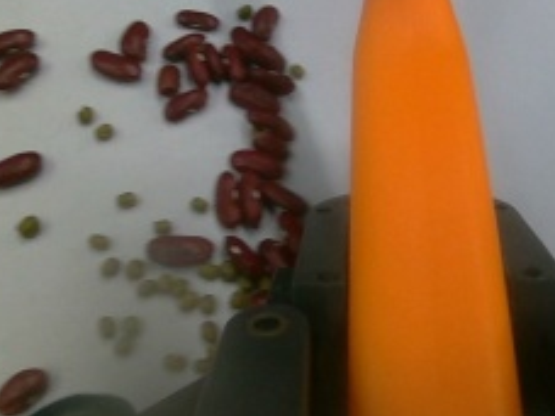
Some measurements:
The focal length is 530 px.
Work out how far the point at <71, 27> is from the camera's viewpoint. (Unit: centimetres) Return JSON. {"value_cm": 18.6}
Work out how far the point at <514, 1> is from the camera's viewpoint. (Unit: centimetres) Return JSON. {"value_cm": 20.2}
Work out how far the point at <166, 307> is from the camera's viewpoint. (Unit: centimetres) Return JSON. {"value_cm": 13.9}
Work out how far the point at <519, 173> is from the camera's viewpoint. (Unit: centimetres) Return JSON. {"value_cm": 16.1}
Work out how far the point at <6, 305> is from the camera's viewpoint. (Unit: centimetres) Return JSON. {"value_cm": 14.0}
